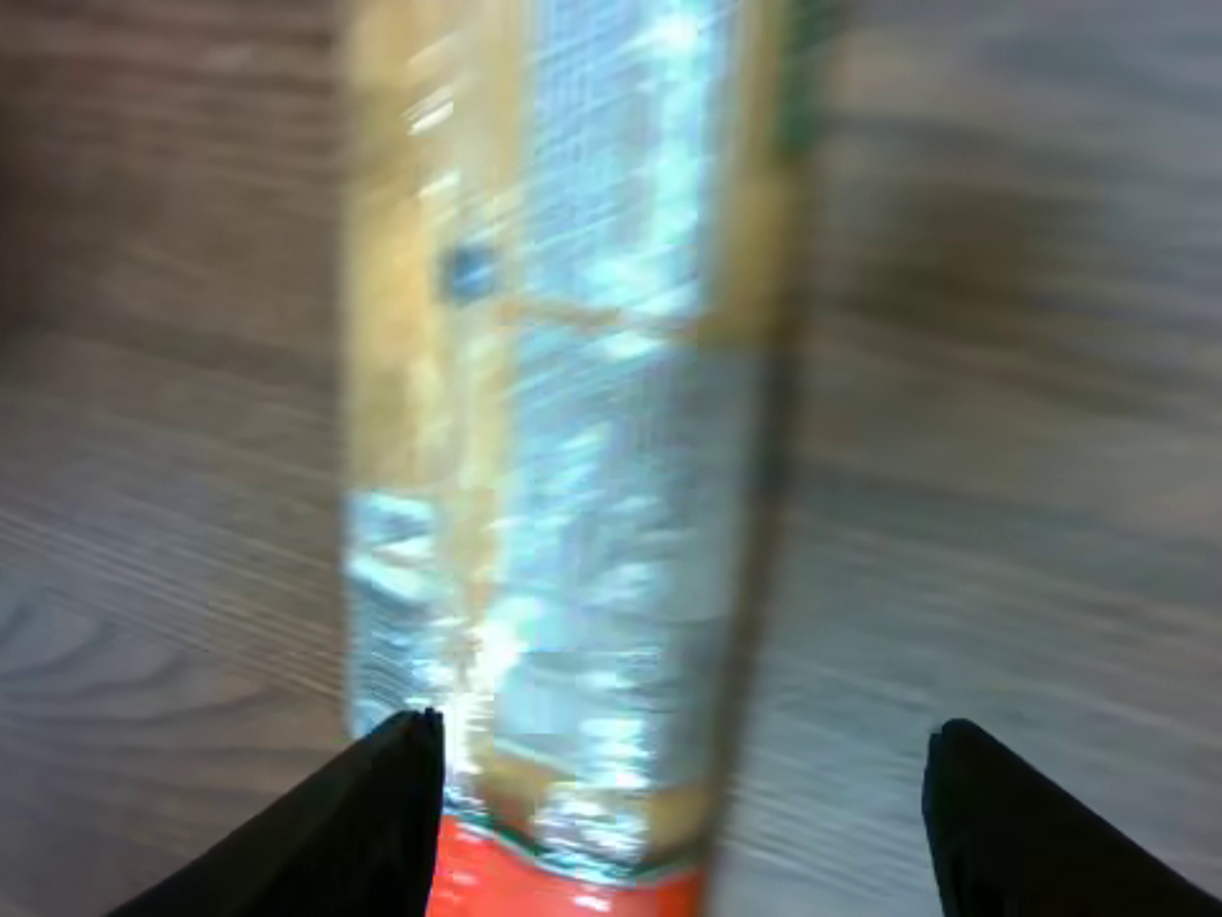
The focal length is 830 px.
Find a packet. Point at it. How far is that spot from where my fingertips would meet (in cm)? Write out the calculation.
Where the fingertips would meet: at (688, 758), depth ≈ 9.5 cm
Packet: at (561, 436), depth ≈ 13.3 cm
Ahead = object depth - fingertip depth = 13.3 - 9.5 = 3.8 cm
Right of the fingertips ≈ -2.1 cm
Down from the fingertips ≈ -3.8 cm
Total distance = √(ahead² + right² + down²) = √(3.8² + (-2.1)² + (-3.8)²) = 5.8 cm
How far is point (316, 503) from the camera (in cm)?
19.7
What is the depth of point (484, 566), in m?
0.142
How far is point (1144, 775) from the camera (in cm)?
14.7
